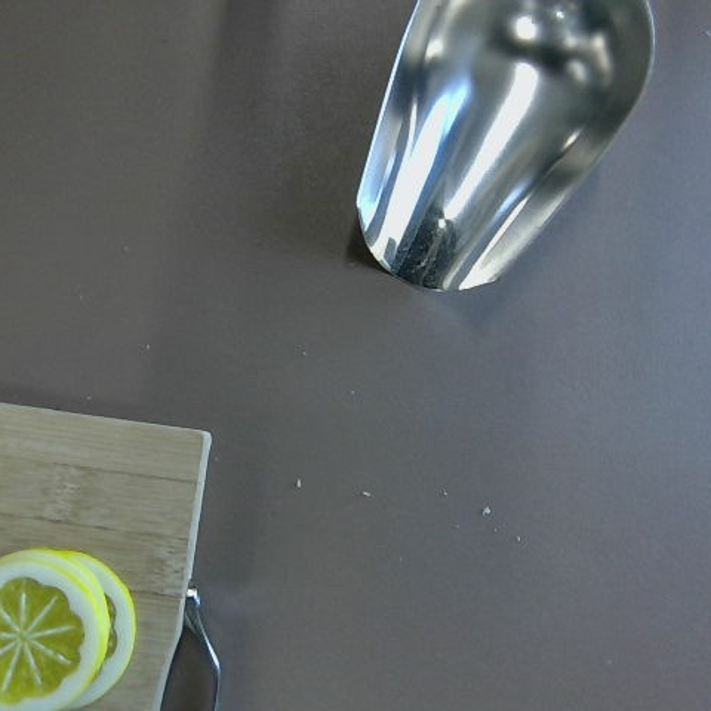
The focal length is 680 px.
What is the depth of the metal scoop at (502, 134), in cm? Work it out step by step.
Physical size ≈ 9.4 cm
Opposite edges: (384, 99), (596, 162)
Size in pixels = √((596 − 384)² + (162 − 99)²) = 221 px
Distance = focal length × physical size ÷ size in pixels = 680 × 9.4 ÷ 221 = 28.9 cm
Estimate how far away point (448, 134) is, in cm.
28.9
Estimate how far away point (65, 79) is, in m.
0.307
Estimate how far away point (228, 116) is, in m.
0.308
